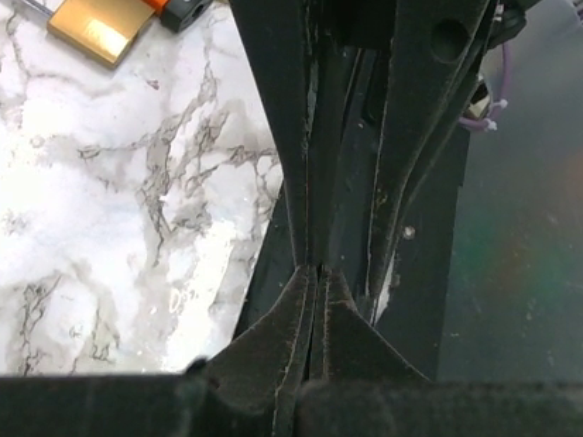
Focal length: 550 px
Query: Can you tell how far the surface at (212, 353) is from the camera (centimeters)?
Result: Roughly 34 centimeters.
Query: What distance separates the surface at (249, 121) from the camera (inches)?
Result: Roughly 16 inches.
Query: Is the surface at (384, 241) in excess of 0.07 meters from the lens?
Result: Yes.
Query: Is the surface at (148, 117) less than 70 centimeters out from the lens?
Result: Yes.
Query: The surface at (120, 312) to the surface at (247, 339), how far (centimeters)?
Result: Roughly 25 centimeters.
